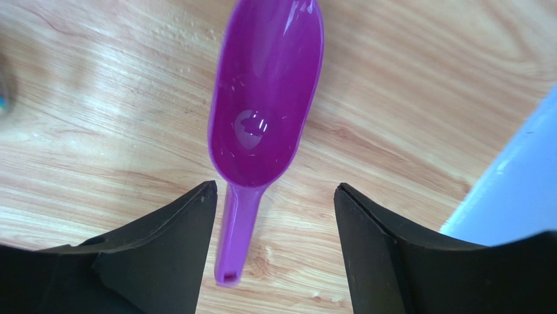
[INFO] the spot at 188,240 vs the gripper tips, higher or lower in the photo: lower
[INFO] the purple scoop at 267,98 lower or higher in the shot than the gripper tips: higher
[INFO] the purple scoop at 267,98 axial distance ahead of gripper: 6 centimetres
